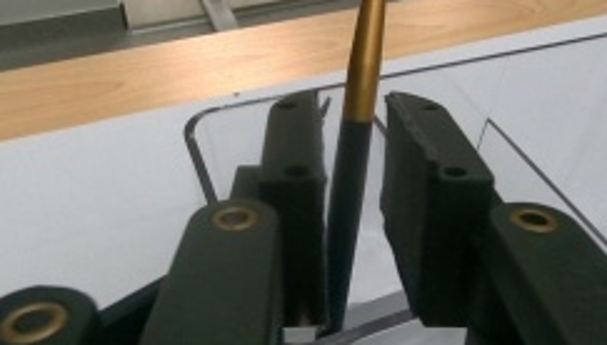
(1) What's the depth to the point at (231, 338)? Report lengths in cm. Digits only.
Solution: 5.5
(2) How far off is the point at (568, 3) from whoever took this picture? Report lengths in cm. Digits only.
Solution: 43.1
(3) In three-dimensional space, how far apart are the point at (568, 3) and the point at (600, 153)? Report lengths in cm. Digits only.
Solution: 32.6
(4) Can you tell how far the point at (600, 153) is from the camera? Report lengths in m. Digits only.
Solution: 0.159
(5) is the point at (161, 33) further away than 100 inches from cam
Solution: No
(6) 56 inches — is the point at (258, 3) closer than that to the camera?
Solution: No
